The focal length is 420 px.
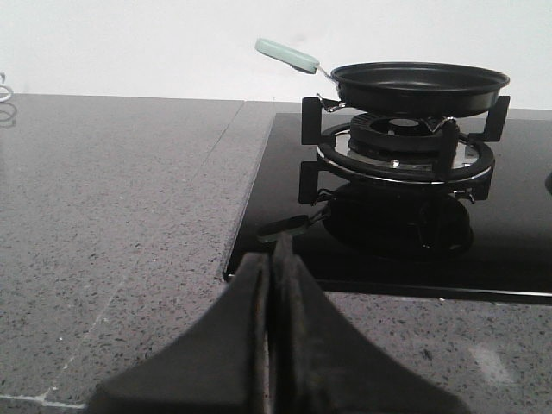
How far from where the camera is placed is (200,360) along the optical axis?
0.213 ft

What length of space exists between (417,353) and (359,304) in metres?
0.042

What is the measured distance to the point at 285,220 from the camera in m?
0.319

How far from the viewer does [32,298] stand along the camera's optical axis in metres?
0.239

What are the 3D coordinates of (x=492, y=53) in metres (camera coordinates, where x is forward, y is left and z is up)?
(0.662, -0.334, 0.209)

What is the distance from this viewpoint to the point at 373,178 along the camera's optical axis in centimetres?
38.3

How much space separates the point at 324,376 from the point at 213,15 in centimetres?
68.6

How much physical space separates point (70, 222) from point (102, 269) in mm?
76

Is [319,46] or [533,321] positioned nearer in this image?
[533,321]

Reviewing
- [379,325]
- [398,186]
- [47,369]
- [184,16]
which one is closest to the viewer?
[47,369]

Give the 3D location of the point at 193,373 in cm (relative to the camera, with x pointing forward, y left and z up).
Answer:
(6.1, 1.2, -2.6)

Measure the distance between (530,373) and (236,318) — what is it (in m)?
0.178

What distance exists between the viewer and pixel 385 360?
0.228ft

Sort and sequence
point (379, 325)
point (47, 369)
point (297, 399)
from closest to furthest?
point (297, 399) < point (47, 369) < point (379, 325)

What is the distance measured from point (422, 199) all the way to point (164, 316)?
22.9 cm

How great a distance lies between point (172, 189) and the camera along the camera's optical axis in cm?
37.8

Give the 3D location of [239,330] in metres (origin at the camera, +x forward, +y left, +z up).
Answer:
(0.077, 0.007, -0.026)

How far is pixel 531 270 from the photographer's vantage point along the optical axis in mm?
264

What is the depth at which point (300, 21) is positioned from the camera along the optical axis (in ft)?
2.185

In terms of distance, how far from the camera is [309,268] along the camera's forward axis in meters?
0.262

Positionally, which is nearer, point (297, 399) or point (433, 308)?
point (297, 399)

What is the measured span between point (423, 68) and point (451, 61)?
8.81 inches

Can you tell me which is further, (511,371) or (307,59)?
(307,59)
